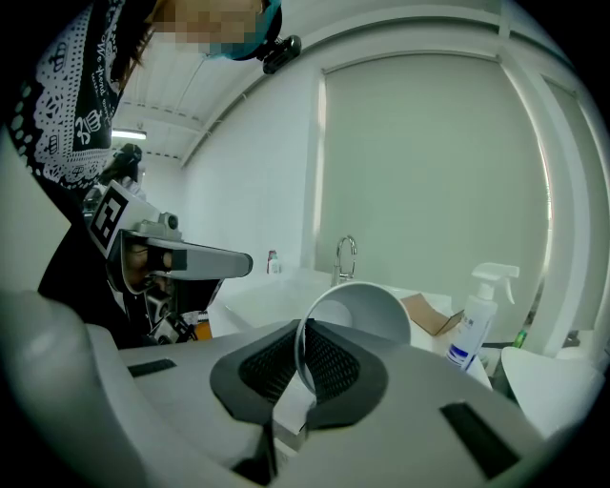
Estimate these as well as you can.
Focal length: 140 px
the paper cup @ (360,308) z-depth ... 4.8 inches
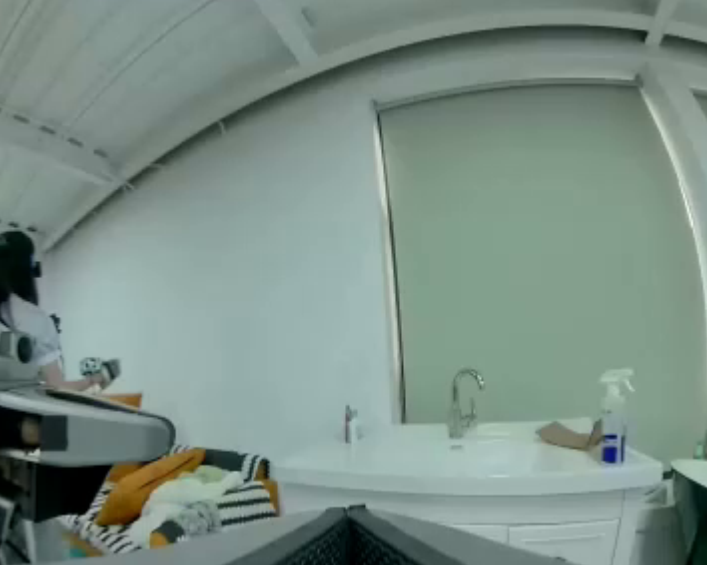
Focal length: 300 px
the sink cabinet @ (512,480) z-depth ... 20.1 inches
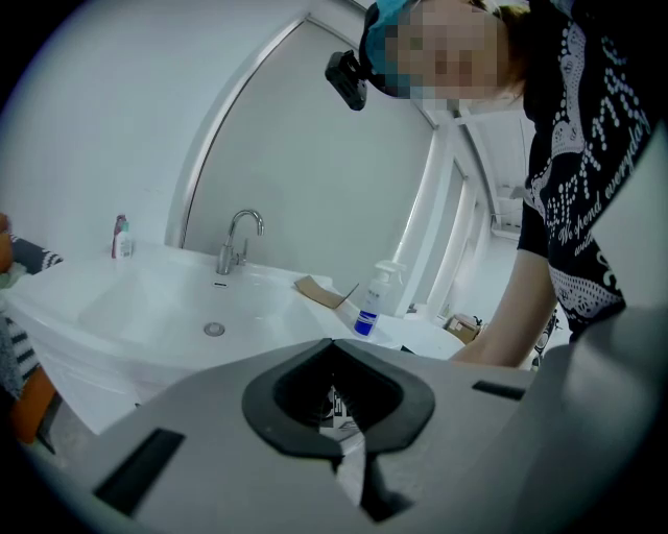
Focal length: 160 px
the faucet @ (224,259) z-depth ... 19.9 inches
